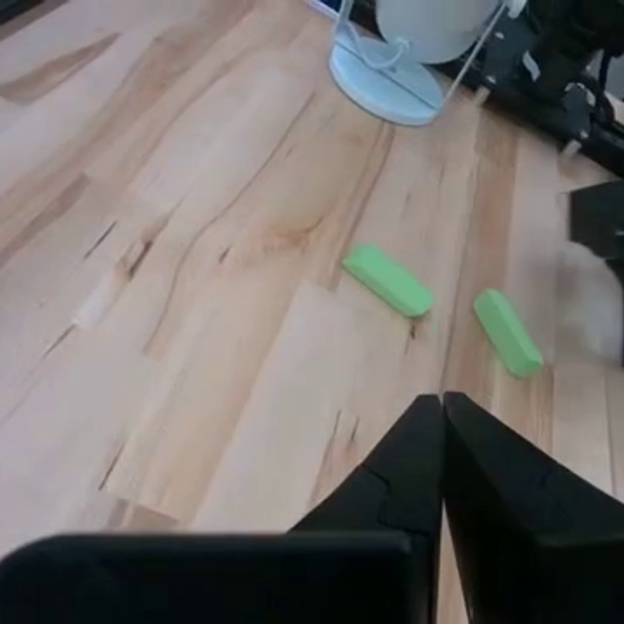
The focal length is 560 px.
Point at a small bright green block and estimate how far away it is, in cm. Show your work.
Position in the image: (519, 354)
Opposite edges: (483, 294), (531, 374)
Size in pixels = √((531 − 483)² + (374 − 294)²) = 93 px
Real size ≈ 6.0 cm
Depth = focal length × real size ÷ size in pixels = 560 × 6.0 ÷ 93 = 36.1 cm
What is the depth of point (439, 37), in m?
0.439
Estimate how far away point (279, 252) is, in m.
0.332
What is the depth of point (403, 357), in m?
0.328
